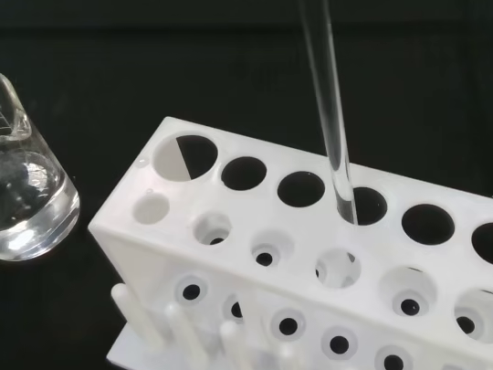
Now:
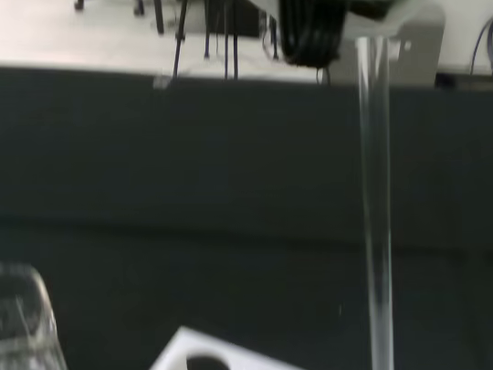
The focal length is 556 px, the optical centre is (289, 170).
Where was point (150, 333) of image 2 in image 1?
[146, 130]
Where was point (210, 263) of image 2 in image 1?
[200, 56]
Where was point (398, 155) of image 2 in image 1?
out of view
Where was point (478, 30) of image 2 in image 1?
out of view
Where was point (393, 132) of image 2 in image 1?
out of view
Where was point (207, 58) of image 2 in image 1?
out of view
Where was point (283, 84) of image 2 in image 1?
out of view
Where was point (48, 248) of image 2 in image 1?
[33, 55]
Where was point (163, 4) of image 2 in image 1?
out of view
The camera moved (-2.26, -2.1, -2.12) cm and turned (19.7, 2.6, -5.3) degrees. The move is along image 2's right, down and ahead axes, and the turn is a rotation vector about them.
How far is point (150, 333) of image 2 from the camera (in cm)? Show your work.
In image 1: (146, 130)
Lens distortion: small
Corrected for the turn = (146, 130) rotated by (-19.7, -2.6, 5.3) degrees = (109, 310)
Shift in x = 109 - 150 = -41 px
Pixels from centre = 109 - 289 = -180 px
Depth = (focal length * move right - pixels from centre * move ahead) / shift = (556 * (-2.26) - (-180) * (-2.12)) / (-41) = (-1256.56 - 381.6) / (-41) = -1638.16 / (-41) = 40.0 cm
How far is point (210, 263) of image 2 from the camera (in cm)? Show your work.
In image 1: (200, 56)
Lens distortion: small
Corrected for the turn = (200, 56) rotated by (-19.7, -2.6, 5.3) degrees = (177, 240)
Shift in x = 177 - 210 = -33 px
Pixels from centre = 177 - 289 = -112 px
Depth = (focal length * move right - pixels from centre * move ahead) / shift = (556 * (-2.26) - (-112) * (-2.12)) / (-33) = (-1256.56 - 237.44) / (-33) = -1494 / (-33) = 45.3 cm
